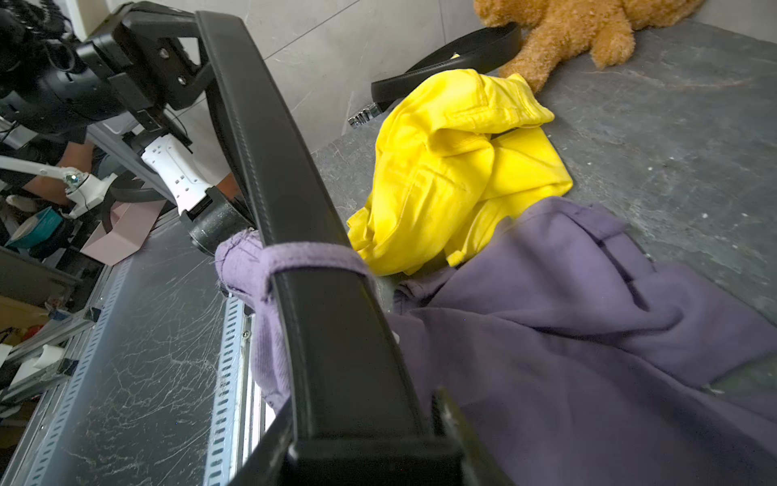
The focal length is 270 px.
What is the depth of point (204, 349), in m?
0.45
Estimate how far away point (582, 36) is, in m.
0.43
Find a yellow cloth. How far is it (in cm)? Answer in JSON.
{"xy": [454, 179], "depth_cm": 35.7}
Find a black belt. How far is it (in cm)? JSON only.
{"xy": [487, 47], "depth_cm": 40.1}
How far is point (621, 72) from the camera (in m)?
0.41
